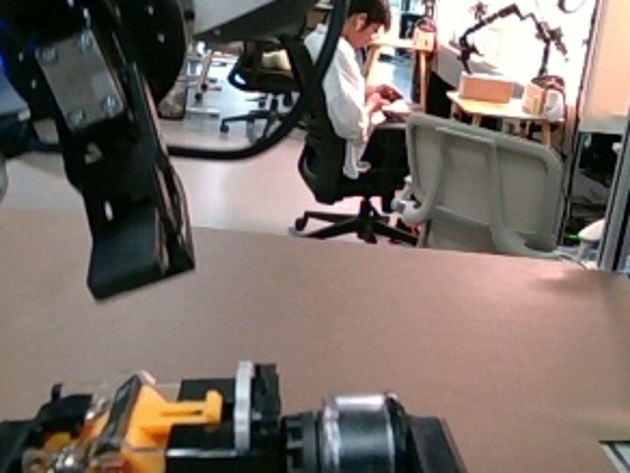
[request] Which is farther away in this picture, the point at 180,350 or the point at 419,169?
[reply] the point at 419,169
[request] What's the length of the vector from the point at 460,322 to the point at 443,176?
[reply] 1.06 m
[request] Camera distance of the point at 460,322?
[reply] 1.26 m
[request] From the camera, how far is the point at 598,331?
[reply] 1.30 m
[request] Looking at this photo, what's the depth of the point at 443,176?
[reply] 2.27 m
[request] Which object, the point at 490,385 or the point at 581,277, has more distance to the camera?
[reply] the point at 581,277
